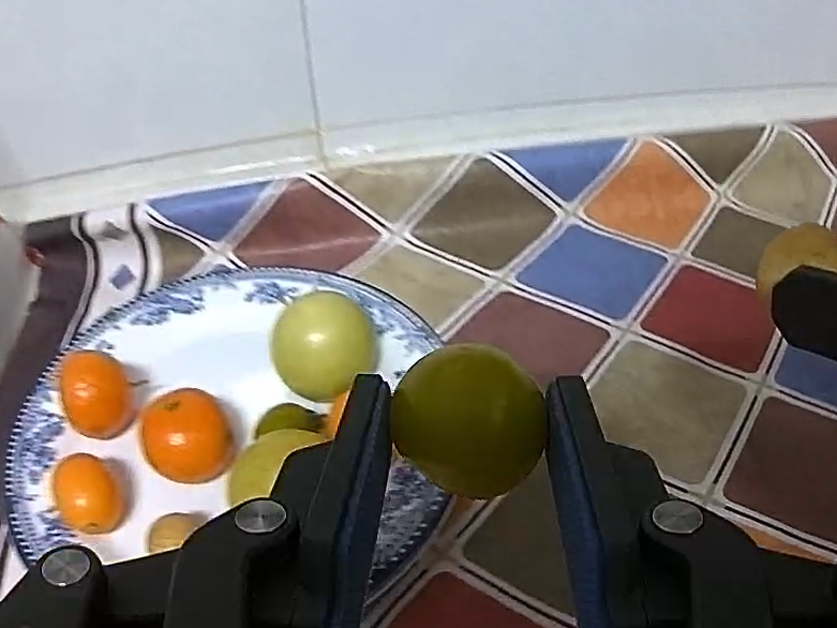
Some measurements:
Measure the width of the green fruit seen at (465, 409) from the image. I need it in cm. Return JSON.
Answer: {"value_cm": 2.8}
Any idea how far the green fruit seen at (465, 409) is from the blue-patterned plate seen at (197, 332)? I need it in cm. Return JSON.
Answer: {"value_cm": 25.7}
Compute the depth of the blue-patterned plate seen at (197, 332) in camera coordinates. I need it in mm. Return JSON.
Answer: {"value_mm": 320}
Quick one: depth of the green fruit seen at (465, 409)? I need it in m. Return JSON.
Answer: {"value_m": 0.106}
